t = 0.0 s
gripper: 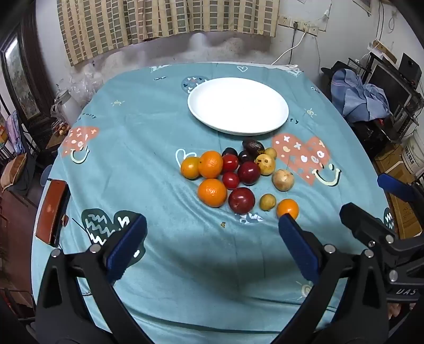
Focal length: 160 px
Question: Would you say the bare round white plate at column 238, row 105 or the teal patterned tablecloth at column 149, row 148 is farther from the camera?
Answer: The bare round white plate.

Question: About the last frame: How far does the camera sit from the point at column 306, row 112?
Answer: 395 millimeters.

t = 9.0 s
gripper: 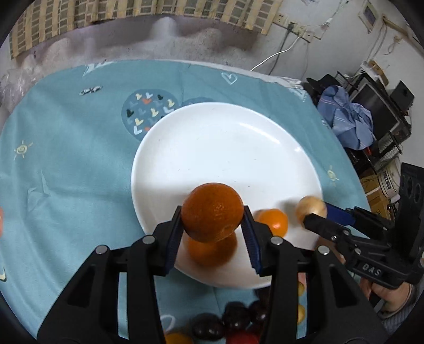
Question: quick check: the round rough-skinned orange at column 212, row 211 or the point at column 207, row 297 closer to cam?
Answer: The round rough-skinned orange at column 212, row 211.

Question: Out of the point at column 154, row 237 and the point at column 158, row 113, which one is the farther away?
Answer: The point at column 158, row 113.

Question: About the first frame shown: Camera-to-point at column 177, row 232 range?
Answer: 234 millimeters.

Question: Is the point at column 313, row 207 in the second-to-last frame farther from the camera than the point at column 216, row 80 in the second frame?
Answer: No.

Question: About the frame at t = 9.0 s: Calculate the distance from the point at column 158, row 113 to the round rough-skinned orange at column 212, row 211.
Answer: 198 millimeters.

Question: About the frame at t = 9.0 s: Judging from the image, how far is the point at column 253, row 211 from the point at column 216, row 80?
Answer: 295 millimeters.

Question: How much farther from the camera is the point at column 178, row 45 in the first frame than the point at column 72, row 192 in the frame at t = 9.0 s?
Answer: 700 millimeters.

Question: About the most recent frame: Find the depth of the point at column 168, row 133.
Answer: 201 millimeters.

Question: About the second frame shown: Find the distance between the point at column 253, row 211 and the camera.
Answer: 193 millimeters.

